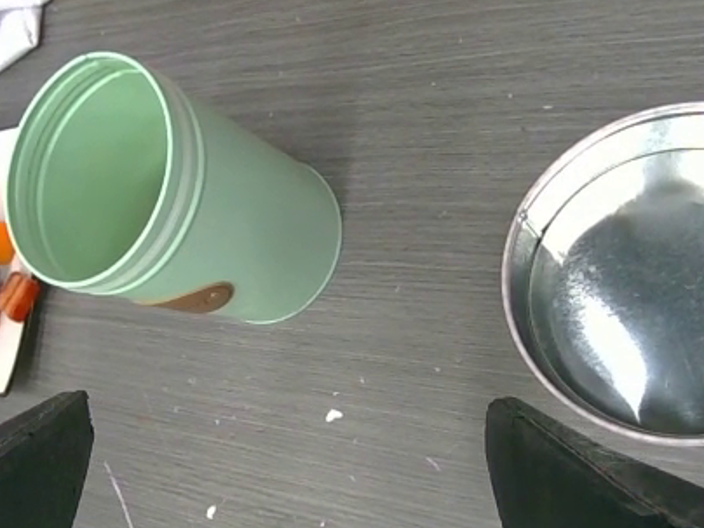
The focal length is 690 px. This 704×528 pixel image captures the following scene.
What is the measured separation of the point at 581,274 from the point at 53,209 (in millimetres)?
267

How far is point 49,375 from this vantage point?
0.50 m

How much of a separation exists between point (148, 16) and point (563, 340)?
0.38m

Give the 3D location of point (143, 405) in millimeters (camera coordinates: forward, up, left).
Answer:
(455, -97, 143)

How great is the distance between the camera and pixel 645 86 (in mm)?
356

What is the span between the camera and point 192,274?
313 mm

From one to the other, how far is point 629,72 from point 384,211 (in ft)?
0.47

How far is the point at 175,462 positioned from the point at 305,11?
30.5cm

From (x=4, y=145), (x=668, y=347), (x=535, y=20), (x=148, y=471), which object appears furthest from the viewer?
(x=4, y=145)

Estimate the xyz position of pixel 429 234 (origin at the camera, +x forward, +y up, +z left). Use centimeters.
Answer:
(38.9, 1.6, -4.2)

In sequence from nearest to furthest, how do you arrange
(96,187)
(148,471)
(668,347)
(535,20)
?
1. (668,347)
2. (96,187)
3. (535,20)
4. (148,471)

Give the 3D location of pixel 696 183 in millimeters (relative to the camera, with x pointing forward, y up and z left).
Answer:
(331, 36, -157)

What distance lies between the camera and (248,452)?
41.4cm

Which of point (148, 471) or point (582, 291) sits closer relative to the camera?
point (582, 291)

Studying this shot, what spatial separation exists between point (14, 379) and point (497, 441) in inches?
18.72

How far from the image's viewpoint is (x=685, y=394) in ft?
1.04

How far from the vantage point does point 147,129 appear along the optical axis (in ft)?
1.17

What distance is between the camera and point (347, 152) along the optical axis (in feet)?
1.38

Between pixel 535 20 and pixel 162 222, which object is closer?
pixel 162 222

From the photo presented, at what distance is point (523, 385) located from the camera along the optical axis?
35.4 centimetres

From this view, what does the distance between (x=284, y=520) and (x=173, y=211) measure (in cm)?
21.1

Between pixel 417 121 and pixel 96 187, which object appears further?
pixel 417 121

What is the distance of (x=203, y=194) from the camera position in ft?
0.96
